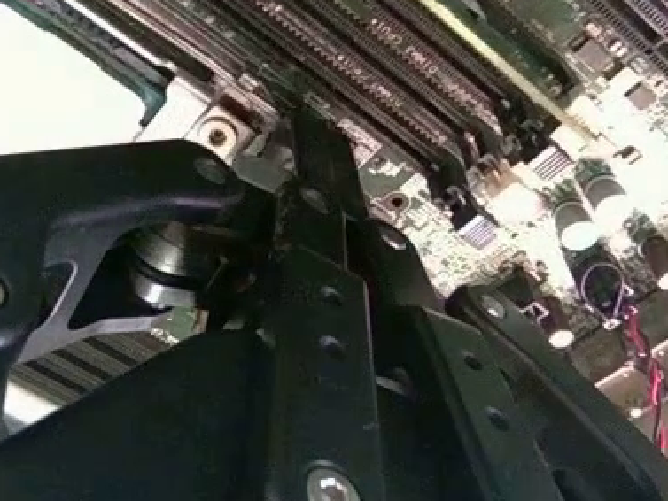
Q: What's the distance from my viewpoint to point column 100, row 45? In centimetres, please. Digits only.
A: 14.0
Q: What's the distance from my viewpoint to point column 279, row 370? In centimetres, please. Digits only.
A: 7.6
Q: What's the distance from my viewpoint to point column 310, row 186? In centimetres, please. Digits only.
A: 12.4
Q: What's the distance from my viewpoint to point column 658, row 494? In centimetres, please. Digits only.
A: 9.3
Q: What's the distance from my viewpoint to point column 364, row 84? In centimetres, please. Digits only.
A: 14.9
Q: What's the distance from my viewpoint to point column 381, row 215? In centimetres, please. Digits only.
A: 17.3
